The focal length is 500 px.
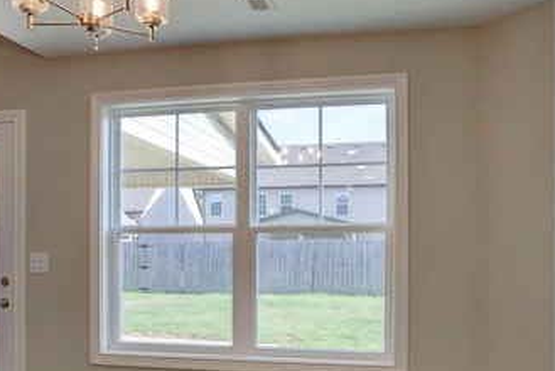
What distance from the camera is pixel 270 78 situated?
306 centimetres

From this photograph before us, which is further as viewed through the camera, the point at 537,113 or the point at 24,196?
the point at 24,196

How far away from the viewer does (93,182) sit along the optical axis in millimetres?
3253

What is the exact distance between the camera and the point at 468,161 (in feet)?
8.96

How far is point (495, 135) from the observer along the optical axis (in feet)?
8.71

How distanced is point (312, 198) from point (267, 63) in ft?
2.78

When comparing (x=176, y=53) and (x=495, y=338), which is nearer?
(x=495, y=338)

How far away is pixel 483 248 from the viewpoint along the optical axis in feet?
8.71

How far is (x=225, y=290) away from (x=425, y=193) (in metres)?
1.35

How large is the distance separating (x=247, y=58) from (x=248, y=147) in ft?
1.74

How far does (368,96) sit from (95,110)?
173 cm

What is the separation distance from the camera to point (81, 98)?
335 cm

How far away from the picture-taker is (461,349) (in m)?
2.62

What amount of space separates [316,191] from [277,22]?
0.96 m

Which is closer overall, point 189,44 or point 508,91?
point 508,91

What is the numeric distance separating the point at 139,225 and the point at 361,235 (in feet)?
4.72

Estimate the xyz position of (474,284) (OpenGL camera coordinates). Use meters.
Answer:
(1.09, -0.54, -2.64)

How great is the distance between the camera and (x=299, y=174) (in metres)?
3.03

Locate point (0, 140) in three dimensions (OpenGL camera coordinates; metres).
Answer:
(-1.82, 0.28, -3.44)

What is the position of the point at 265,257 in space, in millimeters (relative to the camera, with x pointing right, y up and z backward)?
(-69, -448, -3032)

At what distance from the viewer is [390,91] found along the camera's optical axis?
292 centimetres
